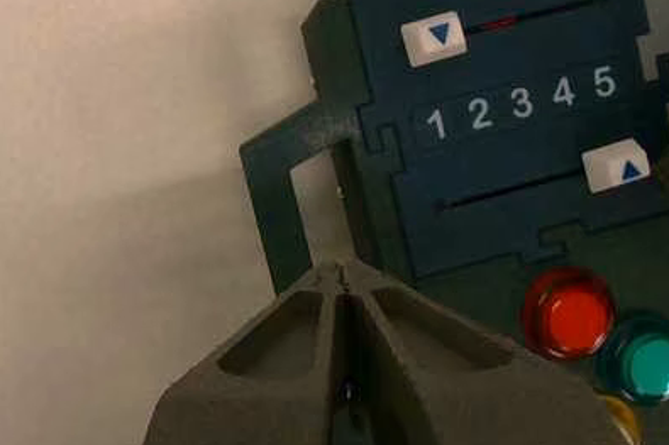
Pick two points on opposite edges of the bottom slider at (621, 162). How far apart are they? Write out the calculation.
True span ≈ 2.0 cm
Endpoints: (586, 174), (645, 155)
Span in the image = sqrt((645 - 586)^2 + (174 - 155)^2) = 62 px
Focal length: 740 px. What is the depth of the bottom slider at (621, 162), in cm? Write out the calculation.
Distance = focal length * true span / span in the image = 740 * 2.0 / 62 = 23.9 cm
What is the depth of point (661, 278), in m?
0.260
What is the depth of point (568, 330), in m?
0.250
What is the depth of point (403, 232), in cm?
25.3
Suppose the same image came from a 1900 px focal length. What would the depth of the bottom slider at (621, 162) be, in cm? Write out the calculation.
Distance = focal length * true span / span in the image = 1900 * 2.0 / 62 = 61.3 cm
